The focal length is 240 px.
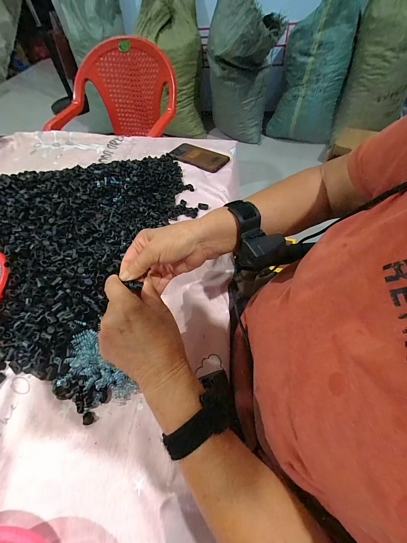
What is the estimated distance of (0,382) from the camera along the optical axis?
33.8 centimetres

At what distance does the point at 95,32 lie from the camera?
4.787ft

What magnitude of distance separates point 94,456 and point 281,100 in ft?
6.567

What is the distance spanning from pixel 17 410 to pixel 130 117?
1.149 metres

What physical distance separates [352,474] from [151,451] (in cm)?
20.9

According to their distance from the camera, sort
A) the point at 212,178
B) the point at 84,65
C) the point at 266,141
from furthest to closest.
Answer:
the point at 266,141 → the point at 84,65 → the point at 212,178

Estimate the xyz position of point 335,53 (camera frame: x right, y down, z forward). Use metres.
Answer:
(0.715, -1.180, 1.293)

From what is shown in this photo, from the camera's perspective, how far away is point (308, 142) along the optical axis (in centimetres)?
158.7

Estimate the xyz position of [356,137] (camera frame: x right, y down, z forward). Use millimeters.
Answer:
(920, -805, 1445)

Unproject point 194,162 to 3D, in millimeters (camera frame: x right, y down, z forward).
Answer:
(-25, -295, 649)

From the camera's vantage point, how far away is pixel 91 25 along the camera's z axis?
1.444 meters

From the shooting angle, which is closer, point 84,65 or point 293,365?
point 293,365

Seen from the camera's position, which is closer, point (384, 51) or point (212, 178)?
point (212, 178)

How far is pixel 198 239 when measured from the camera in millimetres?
298

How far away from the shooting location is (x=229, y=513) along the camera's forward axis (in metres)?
0.190

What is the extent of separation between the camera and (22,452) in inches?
11.54

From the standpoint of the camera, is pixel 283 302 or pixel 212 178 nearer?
pixel 283 302

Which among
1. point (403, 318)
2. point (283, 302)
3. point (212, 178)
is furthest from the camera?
point (212, 178)

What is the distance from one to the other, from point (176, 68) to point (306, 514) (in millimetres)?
1940

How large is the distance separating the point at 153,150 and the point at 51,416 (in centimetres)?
65.4

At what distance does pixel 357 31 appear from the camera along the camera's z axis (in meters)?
1.240

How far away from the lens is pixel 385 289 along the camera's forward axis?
19.2cm

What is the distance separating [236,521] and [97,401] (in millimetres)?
212
